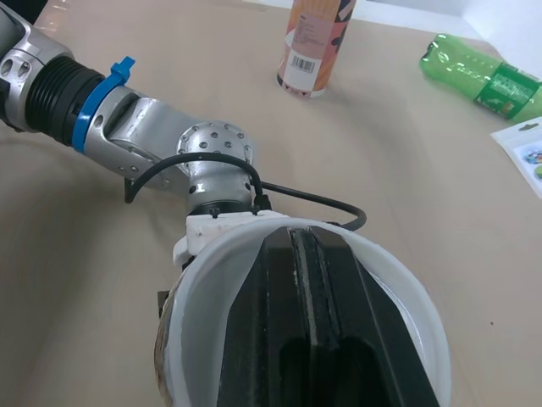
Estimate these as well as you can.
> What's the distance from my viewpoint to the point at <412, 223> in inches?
Approx. 12.8 inches.
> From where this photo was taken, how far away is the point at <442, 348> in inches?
Approx. 3.8 inches.
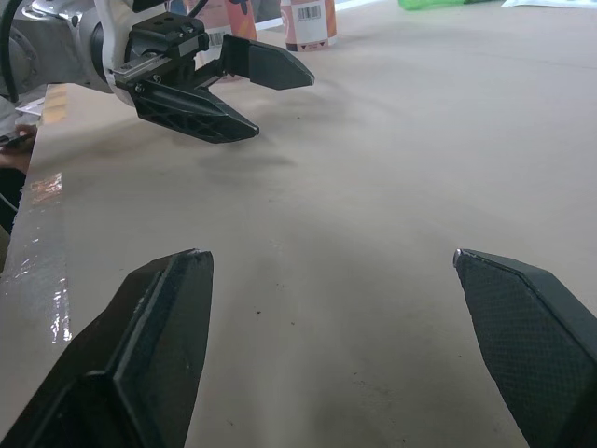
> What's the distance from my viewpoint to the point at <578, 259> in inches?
Approx. 4.8 inches.
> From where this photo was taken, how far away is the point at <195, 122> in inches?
Approx. 8.1 inches.
